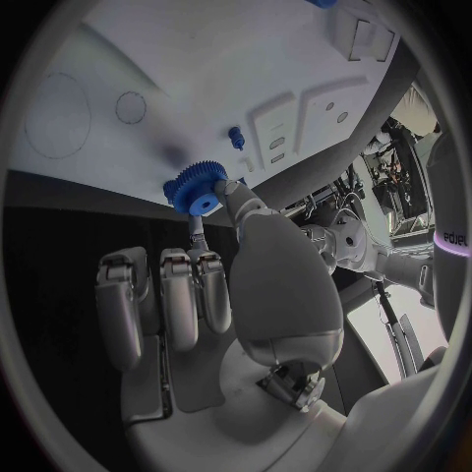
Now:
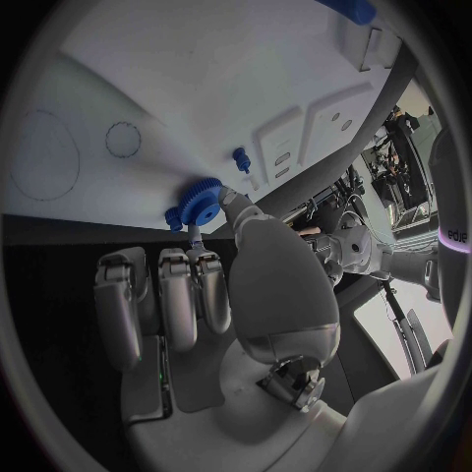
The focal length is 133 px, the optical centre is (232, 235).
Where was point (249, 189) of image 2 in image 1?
[245, 171]
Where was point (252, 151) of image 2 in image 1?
[247, 132]
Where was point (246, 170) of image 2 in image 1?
[240, 148]
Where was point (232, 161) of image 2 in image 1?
[228, 139]
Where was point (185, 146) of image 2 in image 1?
[185, 119]
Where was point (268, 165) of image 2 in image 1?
[263, 148]
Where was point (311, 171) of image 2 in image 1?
[308, 164]
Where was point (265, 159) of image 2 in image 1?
[260, 142]
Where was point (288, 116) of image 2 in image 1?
[281, 100]
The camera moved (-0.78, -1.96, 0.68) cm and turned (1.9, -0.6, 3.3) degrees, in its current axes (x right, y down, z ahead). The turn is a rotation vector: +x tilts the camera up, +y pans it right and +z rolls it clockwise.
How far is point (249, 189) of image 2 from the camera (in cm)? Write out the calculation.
Same point in image 1: (245, 171)
Lens distortion: too large to triangulate
Depth ≈ 21.1 cm
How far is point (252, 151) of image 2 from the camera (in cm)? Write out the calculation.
Same point in image 1: (247, 132)
Lens distortion: too large to triangulate
Depth ≈ 13.3 cm
